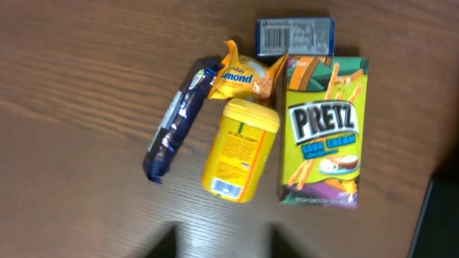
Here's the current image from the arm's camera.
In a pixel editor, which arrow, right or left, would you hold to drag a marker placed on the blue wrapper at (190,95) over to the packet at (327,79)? right
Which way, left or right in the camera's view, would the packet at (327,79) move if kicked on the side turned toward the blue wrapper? right
